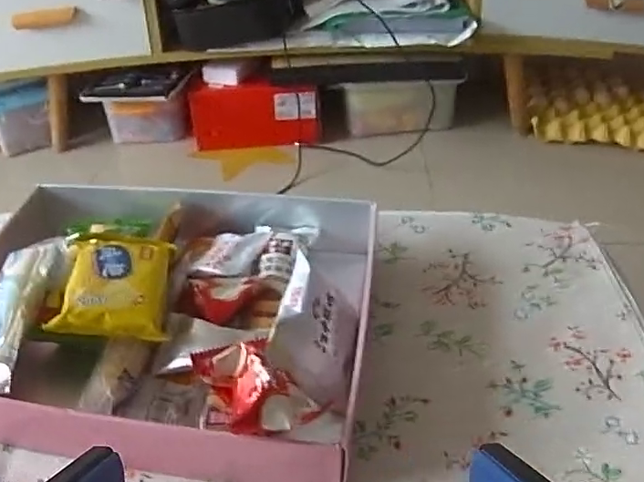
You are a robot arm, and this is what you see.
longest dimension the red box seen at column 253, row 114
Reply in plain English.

It comes to about 8.8 inches.

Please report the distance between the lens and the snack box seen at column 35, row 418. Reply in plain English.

That's 12.8 inches.

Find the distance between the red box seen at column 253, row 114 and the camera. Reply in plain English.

It's 44.9 inches away.

